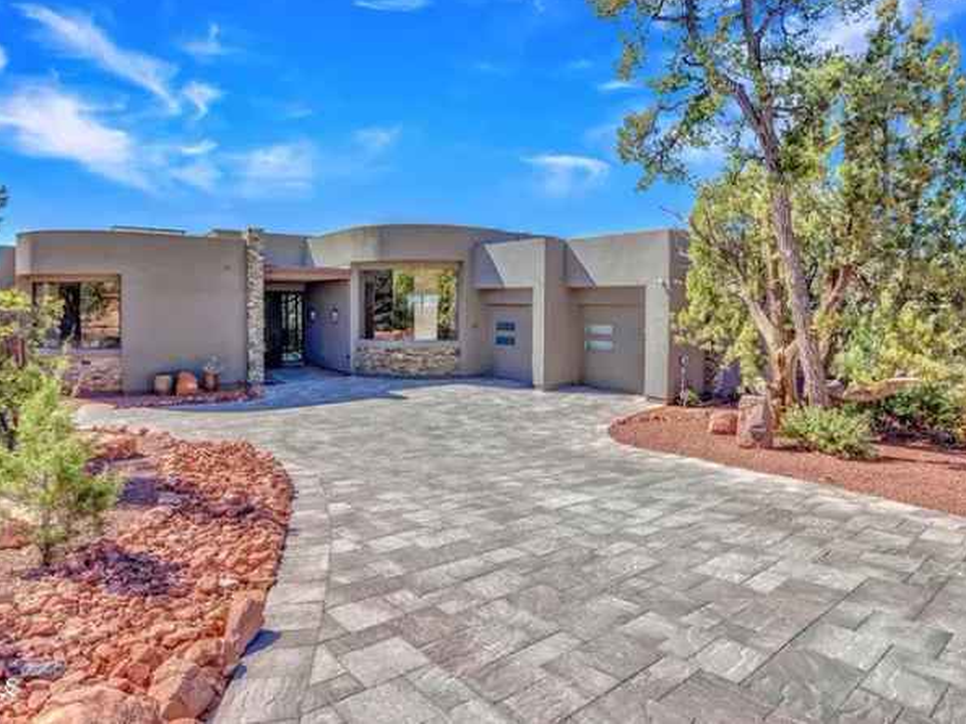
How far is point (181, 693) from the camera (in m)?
2.582
